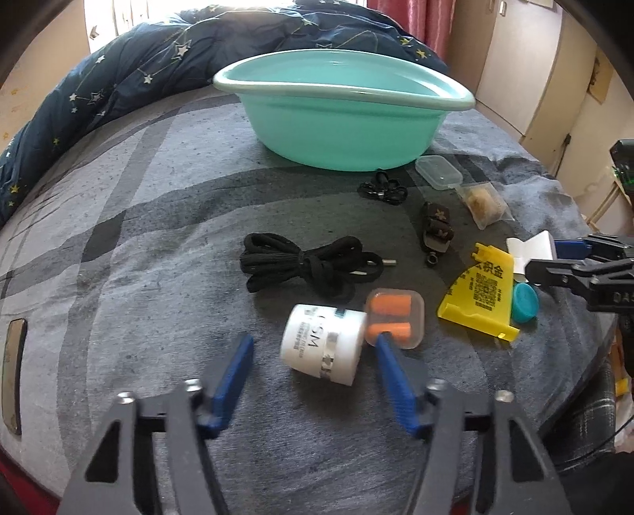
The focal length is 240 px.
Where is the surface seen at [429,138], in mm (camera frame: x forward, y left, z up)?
(187, -112, 130)

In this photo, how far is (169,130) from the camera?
28.6cm

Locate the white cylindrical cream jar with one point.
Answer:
(322, 342)

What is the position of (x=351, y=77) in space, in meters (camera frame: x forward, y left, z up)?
(0.271, -0.057, 0.292)

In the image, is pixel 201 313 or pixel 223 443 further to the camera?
pixel 201 313

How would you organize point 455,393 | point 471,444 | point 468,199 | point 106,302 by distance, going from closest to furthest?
point 455,393
point 471,444
point 106,302
point 468,199

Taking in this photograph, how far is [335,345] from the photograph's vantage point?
0.337 feet

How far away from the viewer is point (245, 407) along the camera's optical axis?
0.11 m

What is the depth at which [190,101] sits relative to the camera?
355 millimetres

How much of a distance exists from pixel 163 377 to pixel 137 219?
15.6 centimetres

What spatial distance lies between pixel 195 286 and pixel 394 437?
0.15 meters

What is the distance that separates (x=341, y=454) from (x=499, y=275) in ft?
0.53

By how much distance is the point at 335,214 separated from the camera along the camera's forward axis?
0.18 m

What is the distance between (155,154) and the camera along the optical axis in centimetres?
25.0

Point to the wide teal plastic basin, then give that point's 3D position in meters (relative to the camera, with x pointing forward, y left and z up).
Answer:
(341,119), at (0.147, -0.020, 0.110)

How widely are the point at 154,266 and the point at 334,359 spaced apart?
0.489 feet

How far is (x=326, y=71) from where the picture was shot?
267 mm

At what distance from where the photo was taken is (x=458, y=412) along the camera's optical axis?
0.187 feet

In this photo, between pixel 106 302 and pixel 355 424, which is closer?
pixel 355 424
